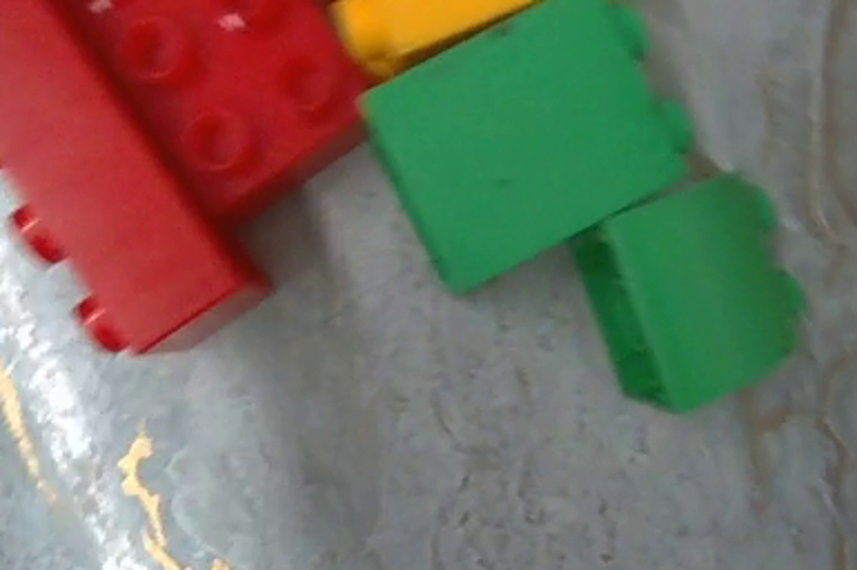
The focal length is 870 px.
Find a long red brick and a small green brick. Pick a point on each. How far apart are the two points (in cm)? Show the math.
Long red brick: at (54, 150), depth ≈ 12.1 cm
Small green brick: at (688, 295), depth ≈ 13.1 cm
Offset across the image ≈ 9.3 cm
Depth offset = 13.1 − 12.1 = 1.0 cm
Distance = √(offset across the image² + depth offset²) = √(9.3² + 1.0²) = 9.4 cm
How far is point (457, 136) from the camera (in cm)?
12.4
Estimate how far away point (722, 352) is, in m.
0.132
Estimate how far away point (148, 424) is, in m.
0.156
